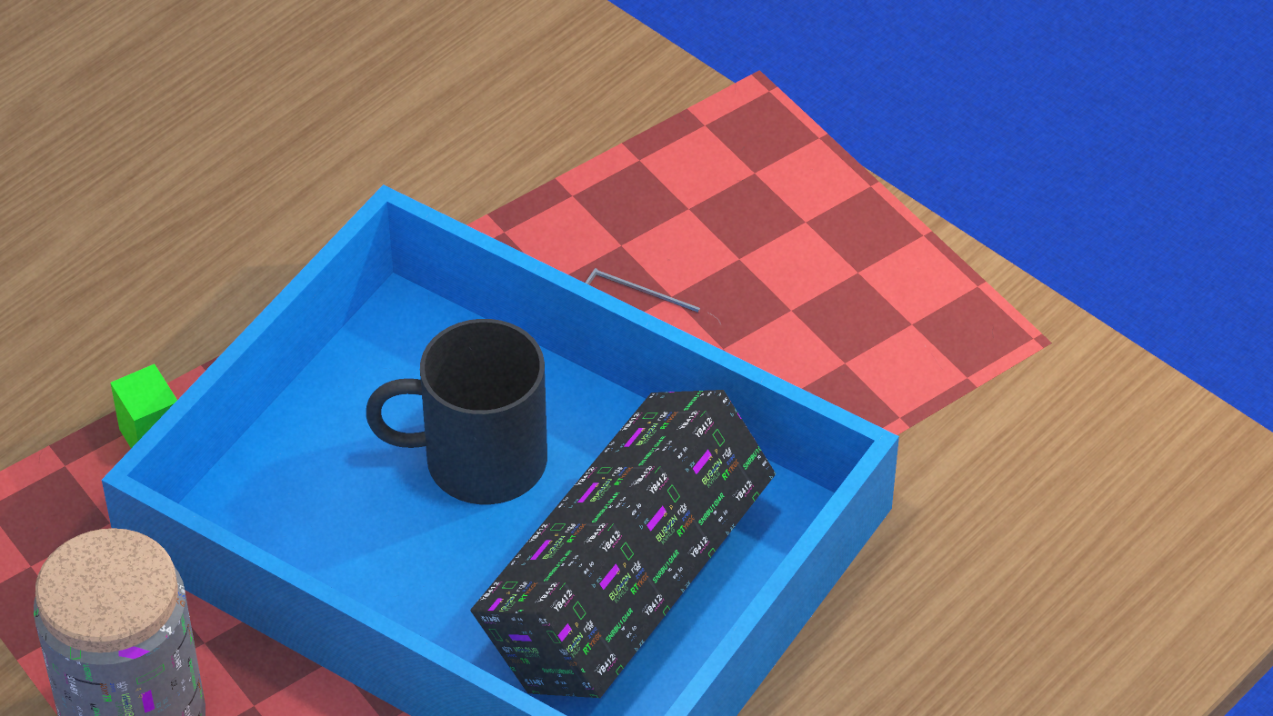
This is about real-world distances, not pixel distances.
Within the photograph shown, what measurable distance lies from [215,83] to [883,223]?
0.50 metres

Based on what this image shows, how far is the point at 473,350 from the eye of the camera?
2.08 m

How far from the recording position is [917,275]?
2215 mm

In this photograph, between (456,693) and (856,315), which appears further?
(856,315)

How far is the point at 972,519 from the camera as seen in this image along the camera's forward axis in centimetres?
208.0

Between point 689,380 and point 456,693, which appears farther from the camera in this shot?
point 689,380

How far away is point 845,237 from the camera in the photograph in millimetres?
2238

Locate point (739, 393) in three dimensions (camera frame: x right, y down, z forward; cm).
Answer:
(6.7, 2.3, 207.6)

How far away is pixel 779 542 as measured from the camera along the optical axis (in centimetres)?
206.4

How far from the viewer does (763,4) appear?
362.2 centimetres

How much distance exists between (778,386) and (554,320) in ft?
0.57

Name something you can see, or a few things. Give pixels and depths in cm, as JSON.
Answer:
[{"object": "jar", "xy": [116, 629], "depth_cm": 184.7}, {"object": "mug", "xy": [472, 439], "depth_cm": 203.2}]

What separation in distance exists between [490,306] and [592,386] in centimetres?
9.1

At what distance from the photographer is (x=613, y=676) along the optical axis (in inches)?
76.73

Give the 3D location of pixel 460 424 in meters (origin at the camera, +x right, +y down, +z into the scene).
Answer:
(-0.111, 0.042, 2.024)

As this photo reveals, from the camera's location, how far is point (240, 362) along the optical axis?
207.4 cm

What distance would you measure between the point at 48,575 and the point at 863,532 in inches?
20.43
